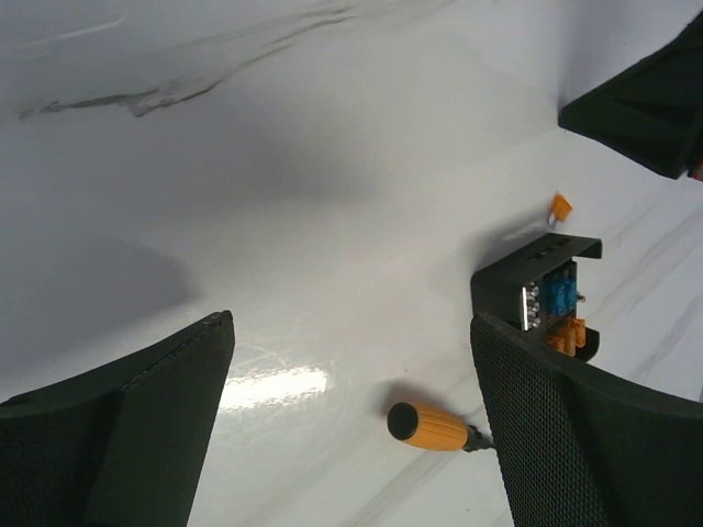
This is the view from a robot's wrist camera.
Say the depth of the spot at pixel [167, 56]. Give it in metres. 0.139 metres
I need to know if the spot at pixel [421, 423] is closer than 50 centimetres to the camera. yes
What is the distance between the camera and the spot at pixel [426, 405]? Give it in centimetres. 22.9 centimetres
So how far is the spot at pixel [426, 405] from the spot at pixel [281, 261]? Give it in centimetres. 11.5 centimetres
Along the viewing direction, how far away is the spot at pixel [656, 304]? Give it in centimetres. 42.9 centimetres
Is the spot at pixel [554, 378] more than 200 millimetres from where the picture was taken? no
